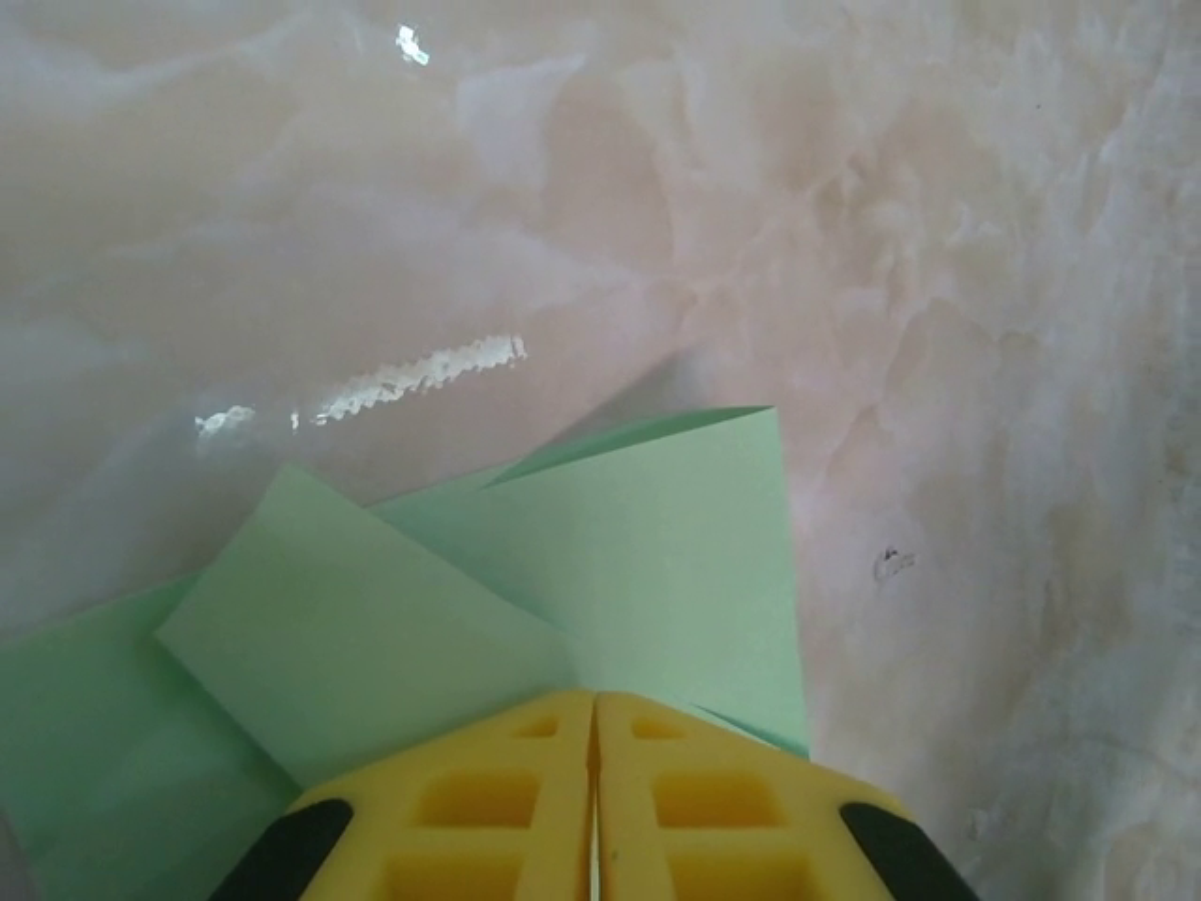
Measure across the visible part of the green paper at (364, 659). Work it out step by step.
Physical size ≈ 2.5 cm
Edge pixels: (281, 766), (441, 560)
Size in pixels = √((441 - 281)² + (766 - 560)²) = 261 px
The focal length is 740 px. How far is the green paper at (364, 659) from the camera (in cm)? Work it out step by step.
Distance = focal length × physical size / size in pixels = 740 × 2.5 / 261 = 7.1 cm
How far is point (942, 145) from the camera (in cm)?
15.0
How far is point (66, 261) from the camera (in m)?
0.063
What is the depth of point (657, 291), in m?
0.104
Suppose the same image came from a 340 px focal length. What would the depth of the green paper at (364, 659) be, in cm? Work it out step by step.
Distance = focal length × physical size / size in pixels = 340 × 2.5 / 261 = 3.3 cm
